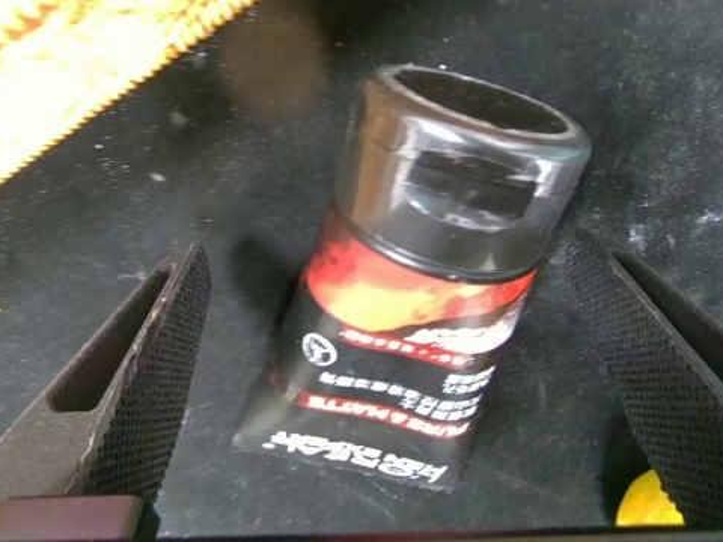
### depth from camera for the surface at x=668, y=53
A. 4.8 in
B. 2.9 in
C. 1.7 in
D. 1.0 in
A

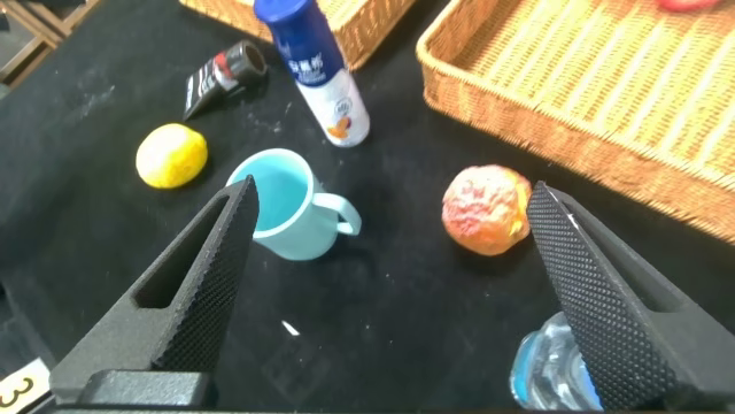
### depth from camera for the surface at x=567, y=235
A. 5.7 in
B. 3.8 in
B

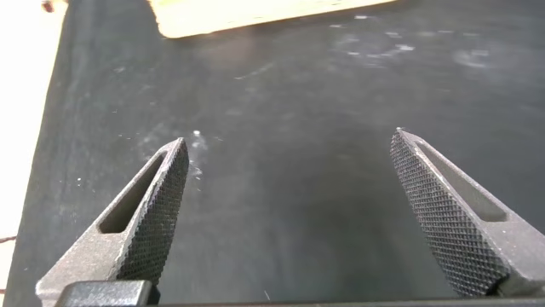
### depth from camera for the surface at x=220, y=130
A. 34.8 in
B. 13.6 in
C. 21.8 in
B

